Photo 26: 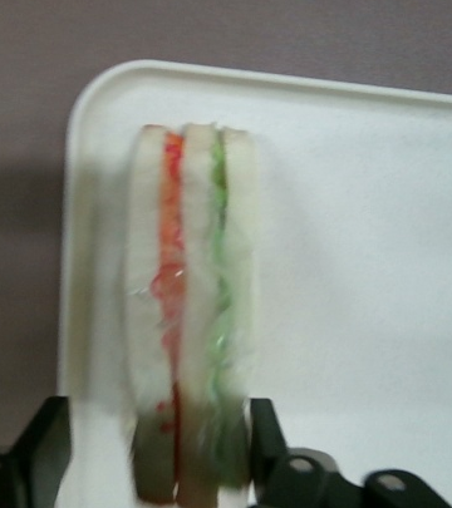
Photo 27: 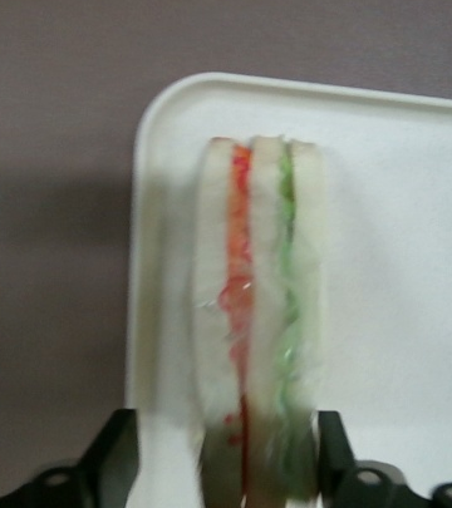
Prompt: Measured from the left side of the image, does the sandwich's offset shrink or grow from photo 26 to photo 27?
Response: grow

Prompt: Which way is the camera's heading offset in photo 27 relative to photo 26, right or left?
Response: left

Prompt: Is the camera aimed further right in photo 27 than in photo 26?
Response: no

